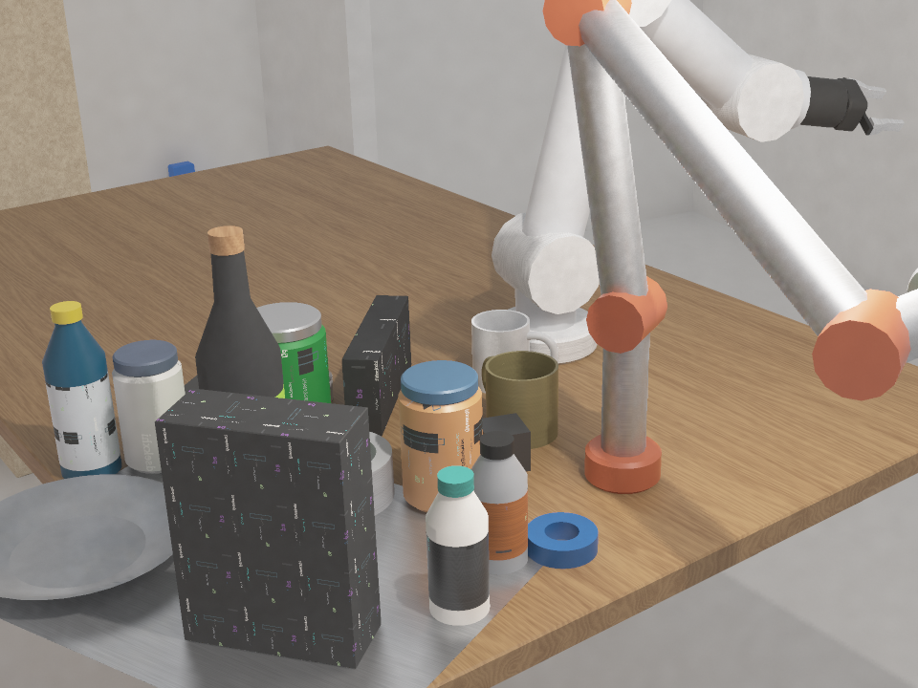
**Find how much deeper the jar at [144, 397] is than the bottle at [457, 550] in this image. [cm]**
24 cm.

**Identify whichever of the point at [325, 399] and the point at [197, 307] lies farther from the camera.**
The point at [197, 307].

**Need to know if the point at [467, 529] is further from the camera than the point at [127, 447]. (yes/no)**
No.

